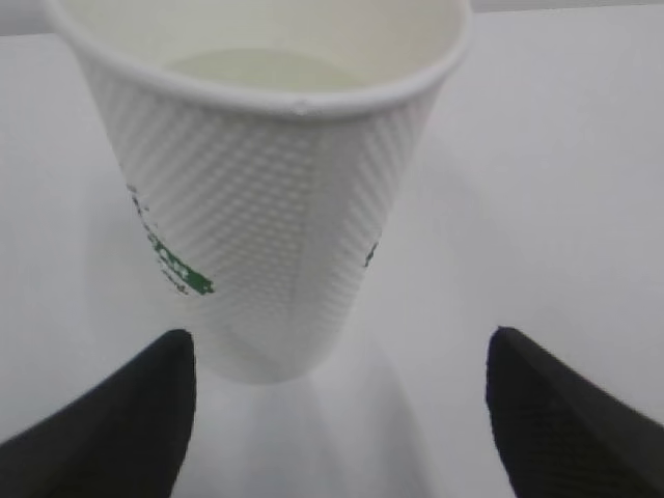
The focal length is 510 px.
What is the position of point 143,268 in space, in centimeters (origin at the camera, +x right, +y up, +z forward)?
(-7.0, -1.3, 19.0)

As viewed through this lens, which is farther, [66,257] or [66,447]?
[66,257]

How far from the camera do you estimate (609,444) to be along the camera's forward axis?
2.86 inches

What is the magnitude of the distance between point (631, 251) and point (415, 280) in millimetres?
101

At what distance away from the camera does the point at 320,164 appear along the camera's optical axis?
86 millimetres

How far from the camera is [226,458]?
14.5cm

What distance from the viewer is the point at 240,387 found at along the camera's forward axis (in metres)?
0.161

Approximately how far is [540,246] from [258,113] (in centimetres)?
17.8

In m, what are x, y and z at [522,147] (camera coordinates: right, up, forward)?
(0.101, 0.045, 0.272)

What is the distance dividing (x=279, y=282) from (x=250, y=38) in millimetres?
75

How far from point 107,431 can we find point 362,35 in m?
0.116

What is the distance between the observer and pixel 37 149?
0.759ft

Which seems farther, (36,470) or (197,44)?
(197,44)

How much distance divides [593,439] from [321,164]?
0.193 ft

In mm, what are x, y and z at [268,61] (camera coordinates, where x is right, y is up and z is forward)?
(-18, 49, 147)

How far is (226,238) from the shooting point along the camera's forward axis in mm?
100

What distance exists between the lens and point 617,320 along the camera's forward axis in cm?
19.6

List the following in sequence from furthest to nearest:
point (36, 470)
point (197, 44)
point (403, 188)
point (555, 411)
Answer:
point (403, 188), point (197, 44), point (555, 411), point (36, 470)

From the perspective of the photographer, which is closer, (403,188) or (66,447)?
(66,447)

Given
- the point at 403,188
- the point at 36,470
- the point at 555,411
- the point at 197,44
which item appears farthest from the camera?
the point at 403,188

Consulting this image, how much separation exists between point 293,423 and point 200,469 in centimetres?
2.8

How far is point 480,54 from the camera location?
1.133 feet

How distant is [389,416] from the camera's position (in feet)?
0.521
